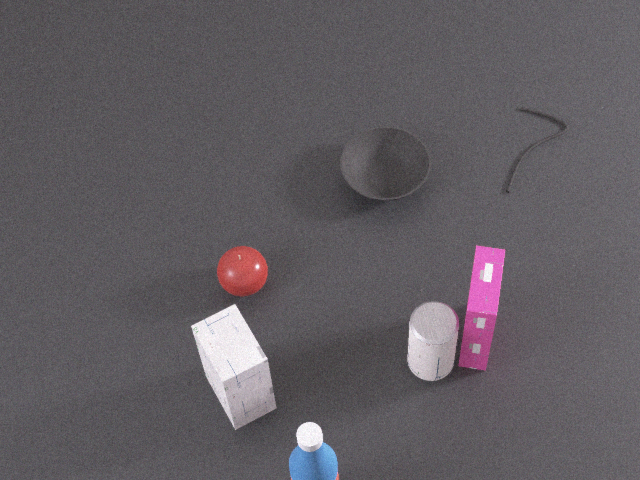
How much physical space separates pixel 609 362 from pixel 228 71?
79.8cm

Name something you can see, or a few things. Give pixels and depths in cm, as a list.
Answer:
- can [432,340]: 146.7 cm

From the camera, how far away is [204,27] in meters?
1.947

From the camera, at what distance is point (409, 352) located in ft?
5.060

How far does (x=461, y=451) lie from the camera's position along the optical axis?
1511 mm

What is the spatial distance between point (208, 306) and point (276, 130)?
1.117 ft

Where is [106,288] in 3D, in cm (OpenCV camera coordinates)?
(-32.2, 7.3, 167.1)

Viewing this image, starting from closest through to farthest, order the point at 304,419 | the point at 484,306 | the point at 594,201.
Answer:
the point at 484,306, the point at 304,419, the point at 594,201

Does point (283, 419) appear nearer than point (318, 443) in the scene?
No

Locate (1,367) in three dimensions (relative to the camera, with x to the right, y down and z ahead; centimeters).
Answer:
(-46.3, 18.5, 160.8)

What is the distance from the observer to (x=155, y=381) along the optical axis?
5.203 ft

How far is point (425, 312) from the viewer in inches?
58.65

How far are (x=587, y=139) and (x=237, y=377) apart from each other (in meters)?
0.732

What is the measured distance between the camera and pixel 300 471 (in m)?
1.341

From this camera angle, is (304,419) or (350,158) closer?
(304,419)

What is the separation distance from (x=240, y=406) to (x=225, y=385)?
8.2 centimetres

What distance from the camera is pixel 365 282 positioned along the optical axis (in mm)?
1659

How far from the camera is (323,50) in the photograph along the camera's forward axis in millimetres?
1907
